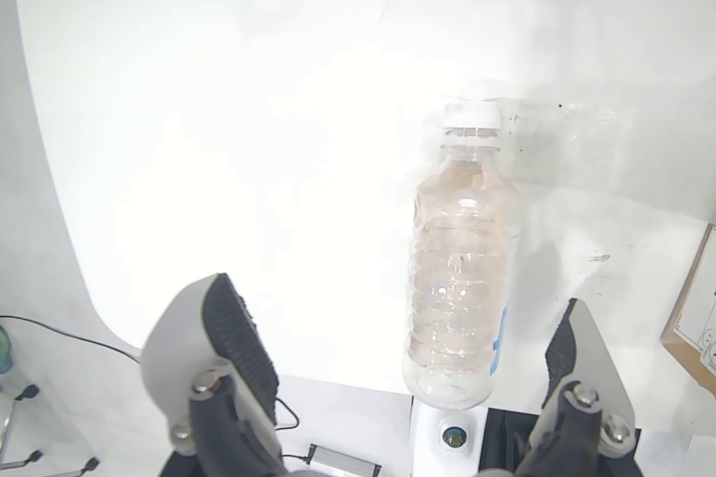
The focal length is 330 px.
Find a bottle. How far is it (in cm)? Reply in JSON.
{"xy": [466, 208], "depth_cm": 16.9}
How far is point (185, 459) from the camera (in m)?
0.08
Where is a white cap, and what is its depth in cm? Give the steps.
Position in the image: (466, 113)
Opposite edges: (444, 114), (500, 116)
Size in pixels = √((500 − 444)² + (116 − 114)²) = 56 px
Actual size ≈ 2.8 cm
Depth = focal length × actual size ÷ size in pixels = 330 × 2.8 ÷ 56 = 16.5 cm
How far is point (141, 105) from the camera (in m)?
0.21
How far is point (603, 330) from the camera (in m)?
0.24
